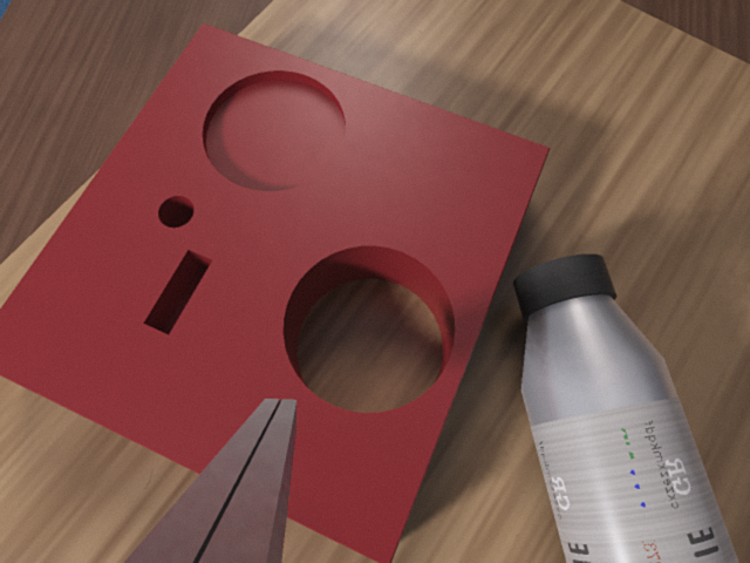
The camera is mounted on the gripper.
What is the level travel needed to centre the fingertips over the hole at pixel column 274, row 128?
0.101 m
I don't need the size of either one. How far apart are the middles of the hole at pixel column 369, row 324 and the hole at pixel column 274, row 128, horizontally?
0.079 m
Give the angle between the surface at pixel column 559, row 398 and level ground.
50 degrees
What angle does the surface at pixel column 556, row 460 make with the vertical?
20 degrees
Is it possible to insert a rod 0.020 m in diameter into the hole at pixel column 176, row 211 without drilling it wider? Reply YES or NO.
NO
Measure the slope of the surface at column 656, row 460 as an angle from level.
2 degrees
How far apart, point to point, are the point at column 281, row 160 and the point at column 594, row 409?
0.128 m
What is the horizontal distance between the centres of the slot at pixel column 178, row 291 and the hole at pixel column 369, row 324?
0.061 m
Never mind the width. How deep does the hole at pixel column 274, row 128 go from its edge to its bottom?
0.005 m
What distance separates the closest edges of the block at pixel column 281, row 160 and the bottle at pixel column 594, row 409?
0.005 m
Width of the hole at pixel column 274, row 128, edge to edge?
0.050 m
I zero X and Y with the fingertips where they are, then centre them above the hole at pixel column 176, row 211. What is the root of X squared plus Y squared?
0.080 m
